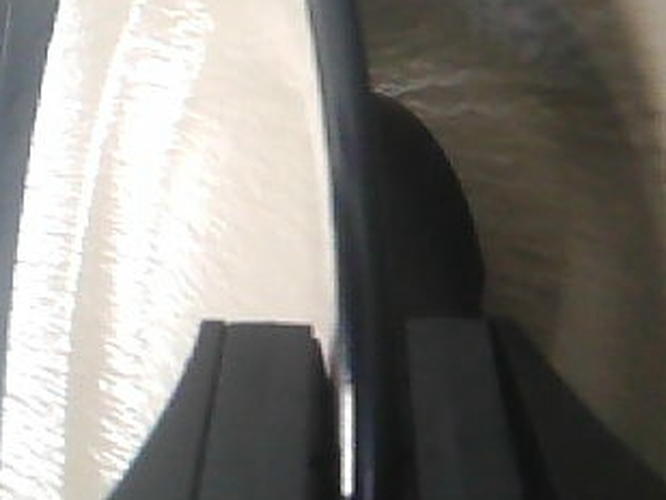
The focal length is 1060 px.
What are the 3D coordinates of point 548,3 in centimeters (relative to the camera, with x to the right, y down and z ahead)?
(3.8, -4.3, 18.4)

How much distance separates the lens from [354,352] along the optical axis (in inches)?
4.05

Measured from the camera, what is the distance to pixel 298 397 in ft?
0.324

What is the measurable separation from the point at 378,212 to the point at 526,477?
0.111ft

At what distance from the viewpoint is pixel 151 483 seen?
9.1 centimetres

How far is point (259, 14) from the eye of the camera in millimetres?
192

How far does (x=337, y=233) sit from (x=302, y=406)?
0.068ft

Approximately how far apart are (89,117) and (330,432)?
0.184 metres

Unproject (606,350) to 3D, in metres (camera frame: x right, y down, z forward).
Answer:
(0.044, 0.016, 0.175)

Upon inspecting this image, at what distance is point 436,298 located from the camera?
0.200 m

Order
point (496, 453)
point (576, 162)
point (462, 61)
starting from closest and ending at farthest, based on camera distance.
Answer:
1. point (496, 453)
2. point (576, 162)
3. point (462, 61)

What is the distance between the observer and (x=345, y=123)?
0.374ft

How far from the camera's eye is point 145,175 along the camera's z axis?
0.248m

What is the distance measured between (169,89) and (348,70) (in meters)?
0.127

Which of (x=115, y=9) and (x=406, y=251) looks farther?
(x=115, y=9)

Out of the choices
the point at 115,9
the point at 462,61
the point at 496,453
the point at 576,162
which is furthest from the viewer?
the point at 115,9

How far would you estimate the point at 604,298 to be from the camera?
0.576 feet

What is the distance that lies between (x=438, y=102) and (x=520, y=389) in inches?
4.93

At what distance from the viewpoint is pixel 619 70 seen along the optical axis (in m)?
0.169

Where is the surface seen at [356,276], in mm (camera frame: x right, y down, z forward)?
(2, 3, 108)

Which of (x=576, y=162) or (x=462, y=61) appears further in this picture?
(x=462, y=61)

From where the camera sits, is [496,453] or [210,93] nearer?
[496,453]

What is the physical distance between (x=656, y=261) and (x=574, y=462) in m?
0.080
